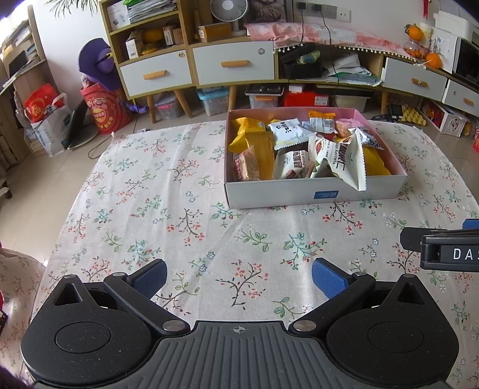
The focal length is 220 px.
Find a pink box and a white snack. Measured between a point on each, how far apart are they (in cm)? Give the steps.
Pink box: at (300, 191), depth ≈ 26.0 cm
White snack: at (290, 165), depth ≈ 26.7 cm
Difference across the image ≈ 3.4 cm
Depth difference = 26.7 - 26.0 = 0.7 cm
Distance = sqrt(difference across the image^2 + depth difference^2) = sqrt(3.4^2 + 0.7^2) = 3.5 cm
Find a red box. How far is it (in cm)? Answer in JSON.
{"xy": [305, 99], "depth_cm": 98.9}
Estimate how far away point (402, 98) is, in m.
1.03
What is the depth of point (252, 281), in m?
0.23
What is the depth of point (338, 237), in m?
0.25
